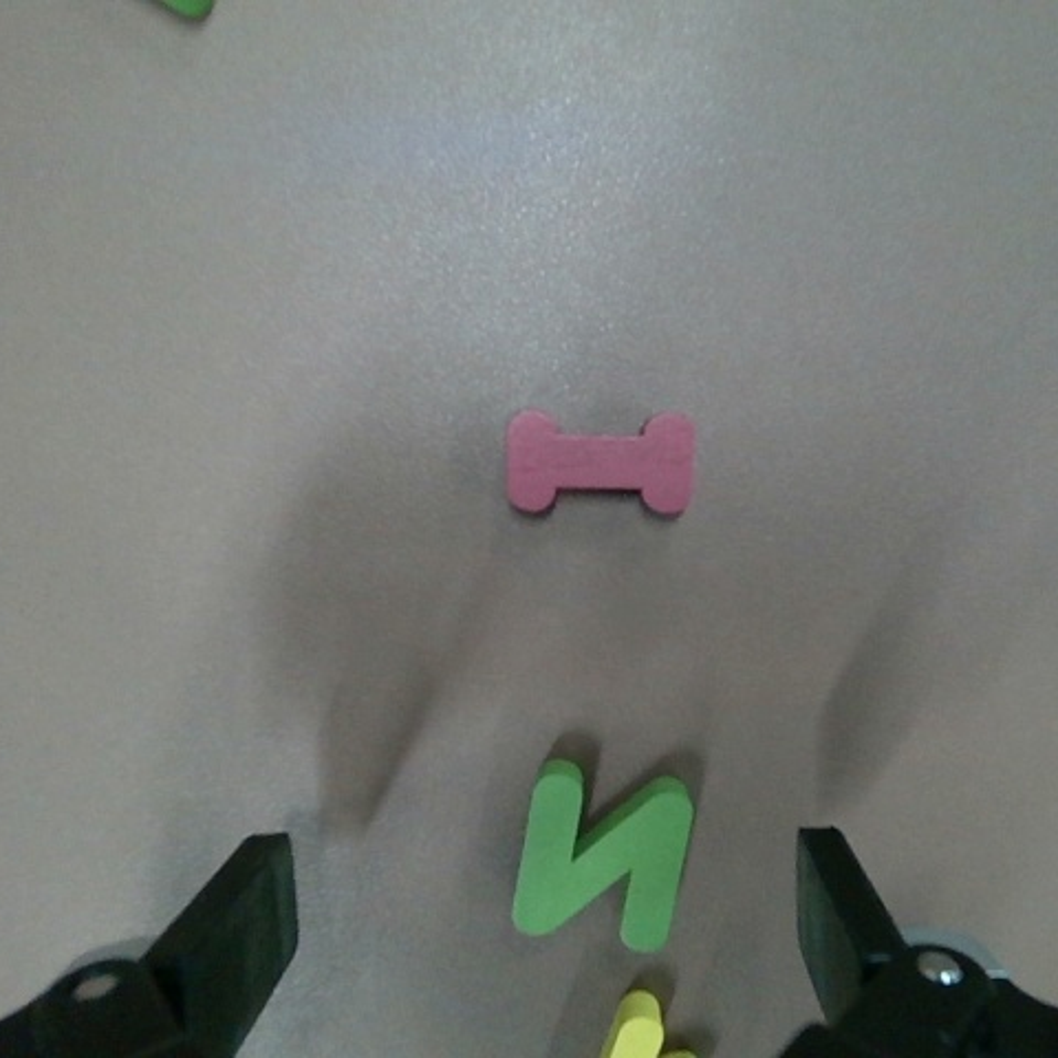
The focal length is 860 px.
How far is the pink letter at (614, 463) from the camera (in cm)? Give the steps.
Physical size ≈ 3.2 cm
Edge pixels: (505, 462), (692, 465)
Apparent size = √((692 - 505)² + (465 - 462)²) = 187 px
Distance from the camera = focal length × physical size / apparent size = 860 × 3.2 / 187 = 14.7 cm
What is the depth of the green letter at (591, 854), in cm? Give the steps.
Physical size ≈ 3.0 cm
Edge pixels: (522, 843), (681, 869)
Apparent size = √((681 - 522)² + (869 - 843)²) = 161 px
Distance from the camera = focal length × physical size / apparent size = 860 × 3.0 / 161 = 16.0 cm
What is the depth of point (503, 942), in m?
0.17
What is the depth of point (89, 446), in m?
0.15
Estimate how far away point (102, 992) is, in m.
0.10
